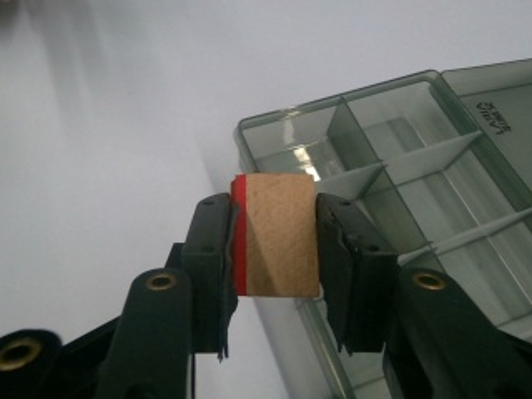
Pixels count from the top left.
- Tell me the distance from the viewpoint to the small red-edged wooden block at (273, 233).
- 8.6 centimetres
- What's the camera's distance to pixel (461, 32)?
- 30.4 centimetres
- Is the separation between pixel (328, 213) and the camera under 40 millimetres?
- no
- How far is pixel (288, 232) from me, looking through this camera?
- 8.6 centimetres
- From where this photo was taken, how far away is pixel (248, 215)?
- 8.6 centimetres
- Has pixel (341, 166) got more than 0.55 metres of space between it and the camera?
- no
